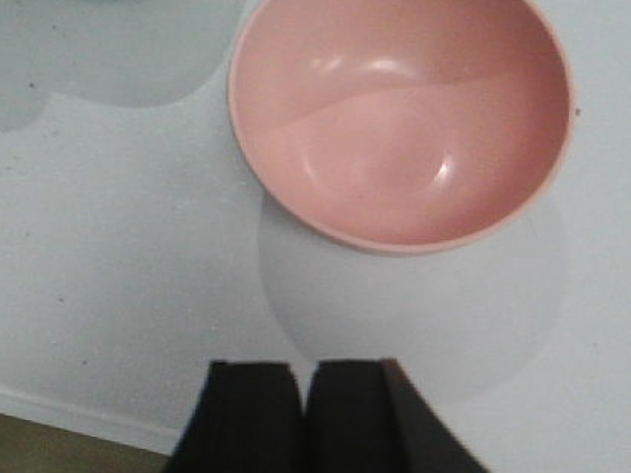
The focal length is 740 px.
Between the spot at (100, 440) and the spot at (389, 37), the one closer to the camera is the spot at (100, 440).
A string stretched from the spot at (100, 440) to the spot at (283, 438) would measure 23 cm.
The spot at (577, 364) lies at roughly 32 cm from the camera.
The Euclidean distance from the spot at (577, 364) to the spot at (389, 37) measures 17 cm.
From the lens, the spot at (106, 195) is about 34 cm away.
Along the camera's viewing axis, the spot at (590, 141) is 36 cm out.
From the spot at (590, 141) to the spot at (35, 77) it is 27 cm.
